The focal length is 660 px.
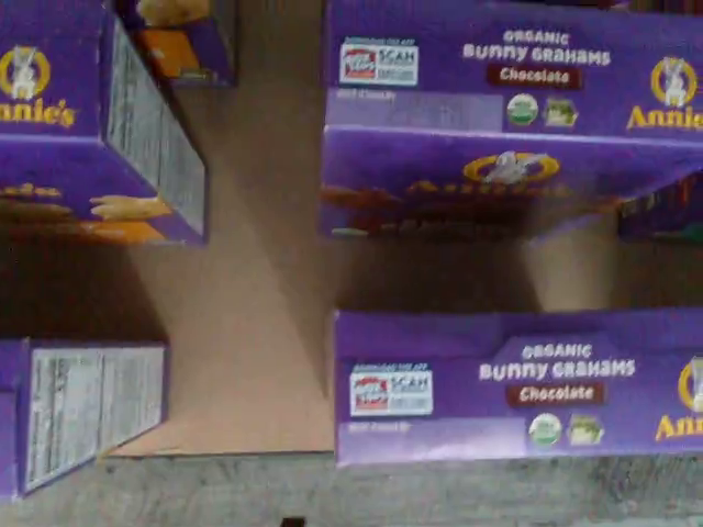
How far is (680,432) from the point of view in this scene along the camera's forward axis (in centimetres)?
20.5

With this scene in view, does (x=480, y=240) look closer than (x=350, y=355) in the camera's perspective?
No

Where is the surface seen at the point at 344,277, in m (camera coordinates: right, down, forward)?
(-0.010, 0.001, 0.408)

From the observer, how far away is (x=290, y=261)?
0.407m

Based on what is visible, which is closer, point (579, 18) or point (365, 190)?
point (579, 18)

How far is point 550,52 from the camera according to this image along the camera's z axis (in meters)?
0.217

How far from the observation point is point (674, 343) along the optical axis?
0.209 metres

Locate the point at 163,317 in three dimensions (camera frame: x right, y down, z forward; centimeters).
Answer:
(-11.8, 2.5, 39.6)

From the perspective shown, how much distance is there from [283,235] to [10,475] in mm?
237

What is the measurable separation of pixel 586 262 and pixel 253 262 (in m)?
0.208

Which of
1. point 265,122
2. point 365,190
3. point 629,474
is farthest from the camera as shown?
point 629,474

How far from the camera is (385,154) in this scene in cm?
23.3

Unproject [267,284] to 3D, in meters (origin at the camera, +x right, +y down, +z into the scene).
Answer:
(-0.057, 0.006, 0.404)

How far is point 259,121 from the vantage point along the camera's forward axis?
41.5 centimetres

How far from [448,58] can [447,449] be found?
0.123 metres

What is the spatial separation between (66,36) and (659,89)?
18.9cm

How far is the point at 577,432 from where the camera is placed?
0.664ft

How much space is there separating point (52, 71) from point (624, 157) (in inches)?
7.44

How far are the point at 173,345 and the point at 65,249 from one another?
0.085 metres

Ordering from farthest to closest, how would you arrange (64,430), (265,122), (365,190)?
(265,122) > (365,190) > (64,430)

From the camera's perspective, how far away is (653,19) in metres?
0.222

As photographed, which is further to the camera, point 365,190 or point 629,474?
point 629,474

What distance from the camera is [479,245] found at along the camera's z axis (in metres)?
0.413
